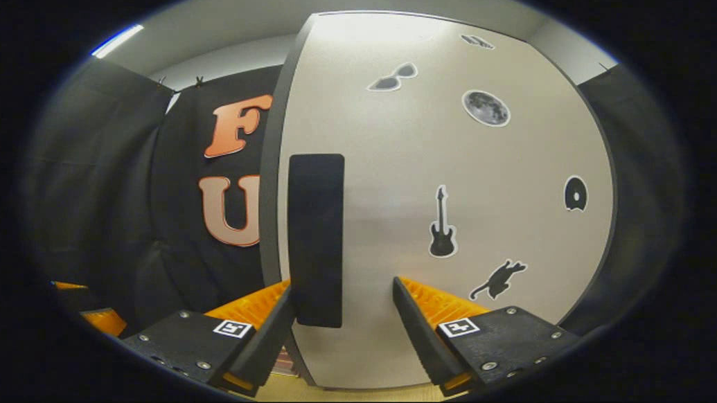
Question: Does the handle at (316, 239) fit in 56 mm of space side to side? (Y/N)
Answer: Y

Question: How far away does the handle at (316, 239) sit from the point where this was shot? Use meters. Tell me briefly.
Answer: Looking through the camera, the handle at (316, 239) is about 0.117 m away.

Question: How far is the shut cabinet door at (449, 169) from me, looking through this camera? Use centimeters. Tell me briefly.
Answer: The camera sees the shut cabinet door at (449, 169) at a depth of 14.5 cm.

